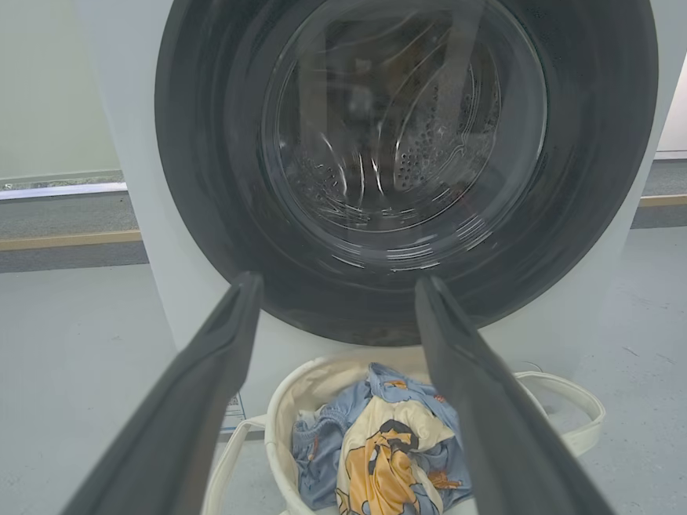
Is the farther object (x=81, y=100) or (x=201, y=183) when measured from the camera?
(x=81, y=100)

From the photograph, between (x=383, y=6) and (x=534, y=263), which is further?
(x=534, y=263)

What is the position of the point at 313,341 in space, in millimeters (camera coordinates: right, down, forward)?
(-42, 113, 529)

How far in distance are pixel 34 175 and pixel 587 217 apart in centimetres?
148.4

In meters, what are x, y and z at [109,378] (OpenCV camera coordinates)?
(-0.471, 0.245, 0.788)

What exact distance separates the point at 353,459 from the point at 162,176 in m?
0.366

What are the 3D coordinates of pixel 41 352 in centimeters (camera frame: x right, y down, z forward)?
(-67.1, 21.2, 86.2)

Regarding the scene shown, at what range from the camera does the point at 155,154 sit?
39.9 cm

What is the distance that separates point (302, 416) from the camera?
51.3 cm

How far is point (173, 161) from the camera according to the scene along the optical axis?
0.374 m

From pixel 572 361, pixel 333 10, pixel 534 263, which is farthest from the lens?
pixel 572 361

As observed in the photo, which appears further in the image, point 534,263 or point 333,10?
point 534,263

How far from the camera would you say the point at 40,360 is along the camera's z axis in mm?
844

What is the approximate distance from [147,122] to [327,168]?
19.8 centimetres

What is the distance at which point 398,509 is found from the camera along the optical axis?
38.9 centimetres

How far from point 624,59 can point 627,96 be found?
0.035 m

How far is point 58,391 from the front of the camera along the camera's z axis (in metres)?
0.760

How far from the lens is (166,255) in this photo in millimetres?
453

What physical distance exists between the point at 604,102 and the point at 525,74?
0.261 feet

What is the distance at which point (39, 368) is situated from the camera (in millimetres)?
823

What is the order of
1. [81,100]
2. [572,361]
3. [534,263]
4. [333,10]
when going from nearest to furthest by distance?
[333,10]
[534,263]
[572,361]
[81,100]

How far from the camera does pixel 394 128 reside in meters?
0.454

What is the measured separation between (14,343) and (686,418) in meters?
1.371
